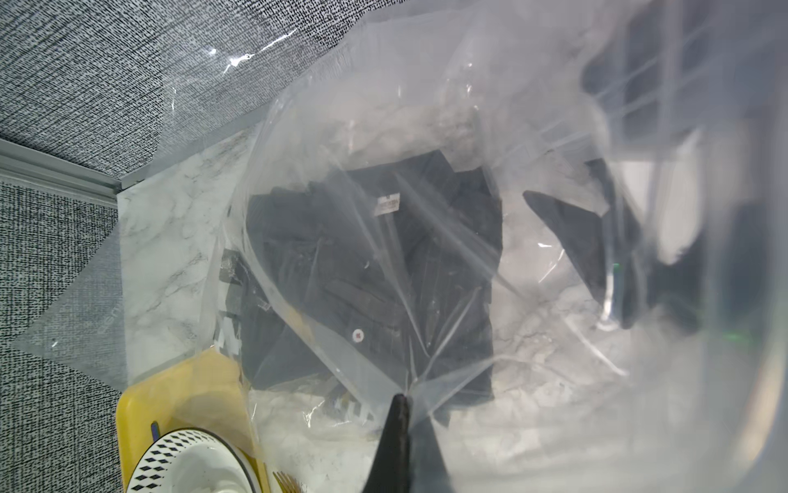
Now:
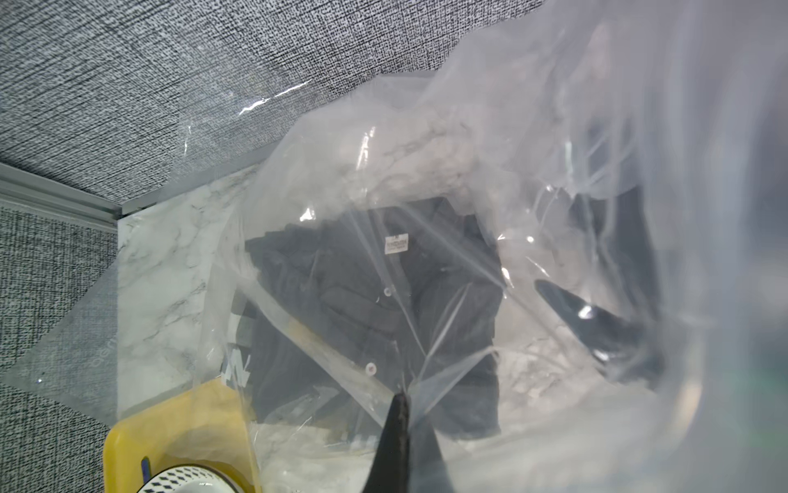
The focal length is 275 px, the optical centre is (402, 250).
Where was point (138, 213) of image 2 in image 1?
[135, 186]
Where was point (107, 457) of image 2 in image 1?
[120, 420]
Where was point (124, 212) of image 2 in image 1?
[124, 187]
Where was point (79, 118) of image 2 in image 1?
[62, 85]
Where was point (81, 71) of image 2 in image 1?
[52, 29]
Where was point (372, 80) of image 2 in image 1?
[362, 23]
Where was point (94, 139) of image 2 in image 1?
[81, 107]
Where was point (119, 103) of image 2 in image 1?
[98, 65]
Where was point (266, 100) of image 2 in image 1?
[250, 56]
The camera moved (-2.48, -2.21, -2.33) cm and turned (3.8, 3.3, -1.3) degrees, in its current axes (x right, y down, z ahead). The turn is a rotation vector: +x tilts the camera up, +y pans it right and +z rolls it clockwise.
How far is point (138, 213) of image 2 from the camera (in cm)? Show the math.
Same point in image 1: (135, 186)
Lens distortion: small
With the camera's turn undone = (135, 186) rotated by (-3.8, -3.3, 1.3) degrees = (108, 195)
Disparity in x = 108 - 138 = -30 px
Pixels from centre = 108 - 402 = -294 px
Depth = (focal length * move right - pixels from centre * move ahead) / disparity = (275 * (-2.48) - (-294) * (-2.33)) / (-30) = (-682 - 685.02) / (-30) = -1367.02 / (-30) = 45.6 cm
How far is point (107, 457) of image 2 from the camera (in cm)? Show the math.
Same point in image 1: (120, 420)
Lens distortion: small, but non-square pixels can throw off triangulation
Depth ≈ 36.8 cm
